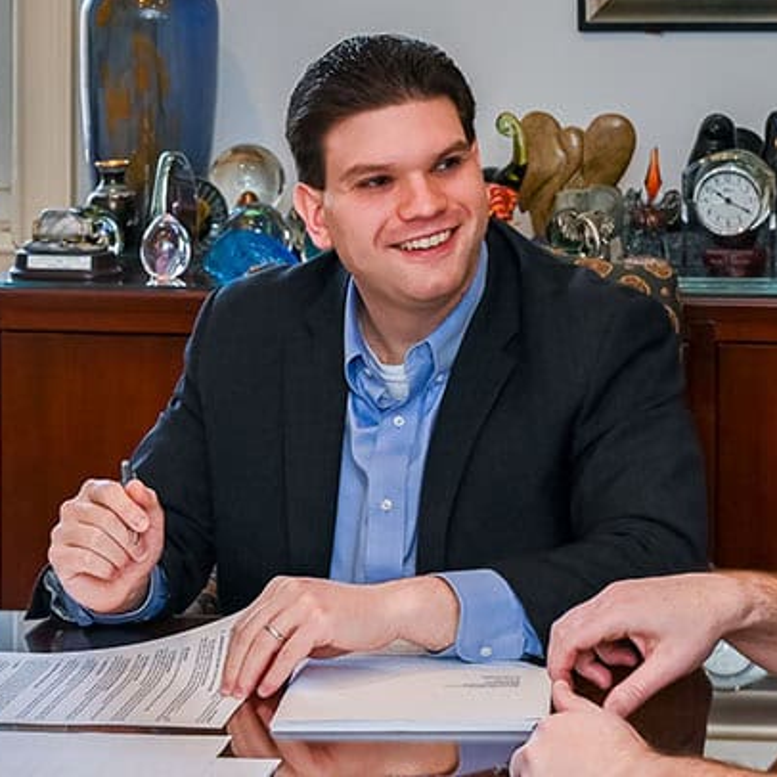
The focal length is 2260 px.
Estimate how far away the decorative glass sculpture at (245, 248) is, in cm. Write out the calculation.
Edges: (200, 262), (290, 232)
Real size ≈ 15.0 cm
Apparent size = √((290 − 200)² + (262 − 232)²) = 95 px
Depth = focal length × real size ÷ apparent size = 2260 × 15.0 ÷ 95 = 356.8 cm
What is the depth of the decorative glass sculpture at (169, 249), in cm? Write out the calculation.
Edges: (166, 212), (166, 287)
Real size ≈ 11.7 cm
Apparent size = 287 − 212 = 75 px
Depth = focal length × real size ÷ apparent size = 2260 × 11.7 ÷ 75 = 352.6 cm
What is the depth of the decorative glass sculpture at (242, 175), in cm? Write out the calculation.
Edges: (208, 175), (284, 175)
Real size ≈ 13.1 cm
Apparent size = 284 − 208 = 76 px
Depth = focal length × real size ÷ apparent size = 2260 × 13.1 ÷ 76 = 389.6 cm
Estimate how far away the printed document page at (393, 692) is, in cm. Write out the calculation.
Edges: (279, 698), (550, 697)
Real size ≈ 22.1 cm
Apparent size = √((550 − 279)² + (698 − 697)²) = 271 px
Depth = focal length × real size ÷ apparent size = 2260 × 22.1 ÷ 271 = 184.3 cm
